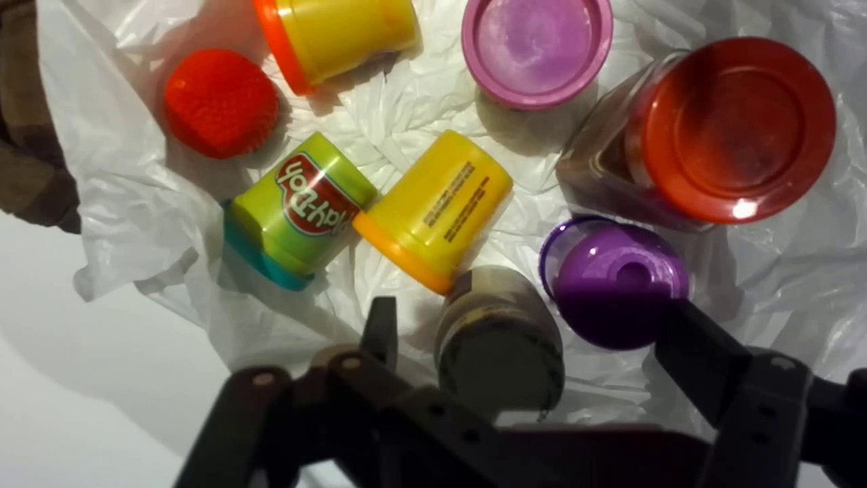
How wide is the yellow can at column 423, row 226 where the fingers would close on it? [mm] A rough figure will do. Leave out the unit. 39
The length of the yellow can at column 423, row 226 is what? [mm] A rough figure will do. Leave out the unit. 56
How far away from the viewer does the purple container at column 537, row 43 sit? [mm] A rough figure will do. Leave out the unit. 173
